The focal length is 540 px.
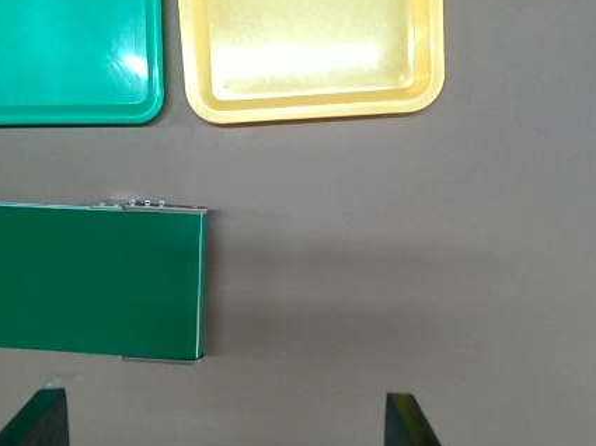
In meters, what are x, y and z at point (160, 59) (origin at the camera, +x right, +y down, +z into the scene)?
(-0.145, -0.173, 0.561)

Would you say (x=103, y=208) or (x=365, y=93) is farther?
(x=365, y=93)

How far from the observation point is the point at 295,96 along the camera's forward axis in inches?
22.75

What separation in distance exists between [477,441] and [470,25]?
463 millimetres

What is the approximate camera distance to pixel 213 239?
59.9 cm

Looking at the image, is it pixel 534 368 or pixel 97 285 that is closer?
pixel 97 285

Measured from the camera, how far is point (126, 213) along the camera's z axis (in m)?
0.53

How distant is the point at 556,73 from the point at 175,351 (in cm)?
49.0

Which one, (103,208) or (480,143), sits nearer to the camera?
(103,208)

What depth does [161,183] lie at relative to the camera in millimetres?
589

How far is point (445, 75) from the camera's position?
57.8 centimetres

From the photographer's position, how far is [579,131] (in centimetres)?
59.0

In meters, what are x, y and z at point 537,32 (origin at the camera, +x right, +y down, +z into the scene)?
(0.250, -0.199, 0.574)

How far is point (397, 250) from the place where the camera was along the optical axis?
0.60 metres

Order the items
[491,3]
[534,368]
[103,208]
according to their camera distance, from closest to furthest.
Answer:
[103,208] → [491,3] → [534,368]

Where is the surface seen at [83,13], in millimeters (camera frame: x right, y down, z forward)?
(-229, -224, 559)

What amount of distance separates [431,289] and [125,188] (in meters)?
0.36

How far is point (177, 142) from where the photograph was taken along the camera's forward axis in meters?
0.58

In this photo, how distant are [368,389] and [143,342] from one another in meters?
0.26

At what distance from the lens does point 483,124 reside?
1.926 feet

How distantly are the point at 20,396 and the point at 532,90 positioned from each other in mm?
670

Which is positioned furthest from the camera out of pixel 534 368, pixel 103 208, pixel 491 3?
pixel 534 368

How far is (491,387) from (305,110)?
377 millimetres
